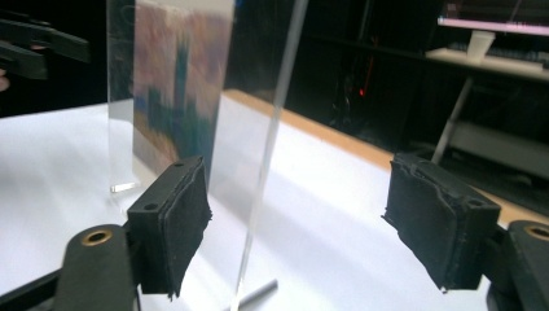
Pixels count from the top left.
Operator: What depth does the camera see the spot at pixel (522, 68) at? A rough figure will do.
Robot: 1.0m
Operator: What depth does the camera see the spot at pixel (351, 14) at? A rough figure will do.
Robot: 1.6m
Operator: What depth does the camera see the spot at pixel (500, 13) at? A rough figure will do.
Robot: 1.2m
Operator: What depth does the camera see the spot at pixel (532, 187) at? A rough figure will do.
Robot: 1.7m
Operator: What depth does the camera see the spot at pixel (545, 170) at? A rough figure will do.
Robot: 1.4m
Operator: What depth does the camera see the spot at pixel (370, 201) at? A rough figure will do.
Robot: 0.4m
Operator: Could you work out the distance between the spot at pixel (456, 97) and the spot at pixel (370, 201)? A rough figure will do.
Robot: 1.6m
